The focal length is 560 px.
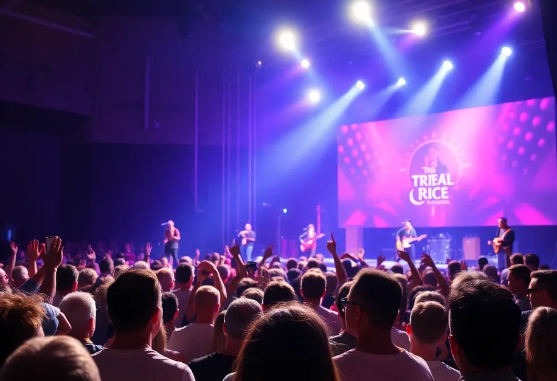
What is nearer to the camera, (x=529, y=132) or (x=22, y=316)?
(x=22, y=316)

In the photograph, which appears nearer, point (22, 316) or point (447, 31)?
point (22, 316)

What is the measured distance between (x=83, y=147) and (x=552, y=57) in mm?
13348

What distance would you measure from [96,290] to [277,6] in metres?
11.8

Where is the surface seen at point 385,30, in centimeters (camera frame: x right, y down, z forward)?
(275, -411, 1464)

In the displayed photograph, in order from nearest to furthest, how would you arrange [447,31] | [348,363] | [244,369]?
[244,369], [348,363], [447,31]

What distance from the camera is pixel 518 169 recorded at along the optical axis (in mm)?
14534

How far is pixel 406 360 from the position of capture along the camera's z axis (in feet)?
7.48

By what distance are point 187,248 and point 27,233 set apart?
4.58 metres

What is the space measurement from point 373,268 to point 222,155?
553 inches

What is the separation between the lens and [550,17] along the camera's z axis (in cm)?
531

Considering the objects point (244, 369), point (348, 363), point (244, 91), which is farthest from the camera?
point (244, 91)

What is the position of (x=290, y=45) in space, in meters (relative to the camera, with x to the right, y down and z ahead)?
(0.32, -3.96, 15.47)

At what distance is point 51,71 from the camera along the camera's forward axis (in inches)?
582

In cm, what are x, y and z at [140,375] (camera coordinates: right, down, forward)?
(-52, 69, 208)

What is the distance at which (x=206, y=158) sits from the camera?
16.6 meters

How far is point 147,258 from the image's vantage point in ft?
35.2

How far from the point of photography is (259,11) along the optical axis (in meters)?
15.3

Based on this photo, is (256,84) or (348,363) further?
(256,84)

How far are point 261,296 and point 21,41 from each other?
1306cm

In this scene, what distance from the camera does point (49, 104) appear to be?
14629 mm

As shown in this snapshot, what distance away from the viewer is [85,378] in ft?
3.52

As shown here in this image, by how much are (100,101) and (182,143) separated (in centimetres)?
258
